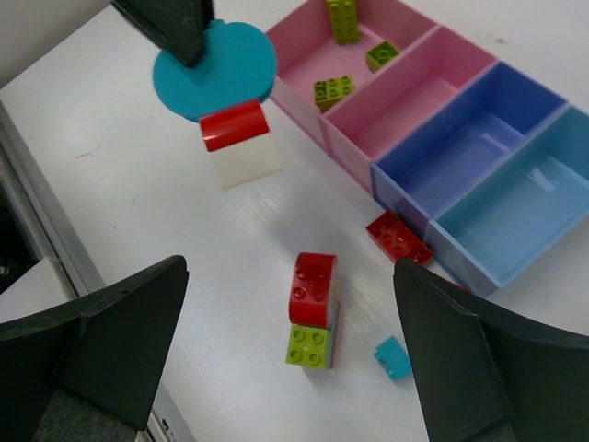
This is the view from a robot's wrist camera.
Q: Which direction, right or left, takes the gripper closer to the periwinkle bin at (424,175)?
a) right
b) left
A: a) right
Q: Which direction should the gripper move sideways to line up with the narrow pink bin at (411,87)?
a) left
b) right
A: b) right
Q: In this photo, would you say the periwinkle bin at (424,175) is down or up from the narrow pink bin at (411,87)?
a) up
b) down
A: b) down
